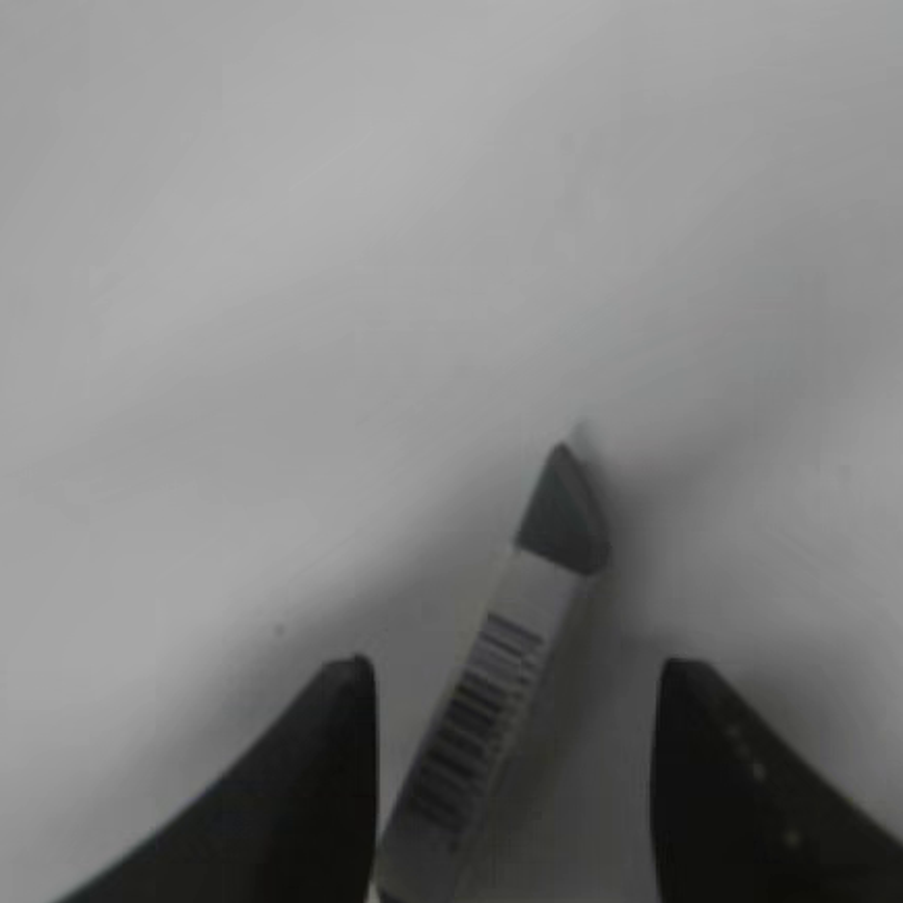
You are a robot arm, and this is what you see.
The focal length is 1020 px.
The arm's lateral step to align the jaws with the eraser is 2 millimeters to the left.
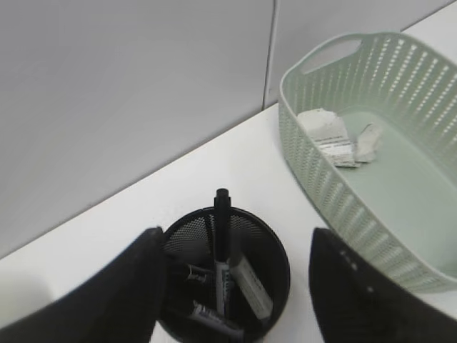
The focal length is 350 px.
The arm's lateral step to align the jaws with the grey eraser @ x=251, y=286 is 10 millimeters to the right.
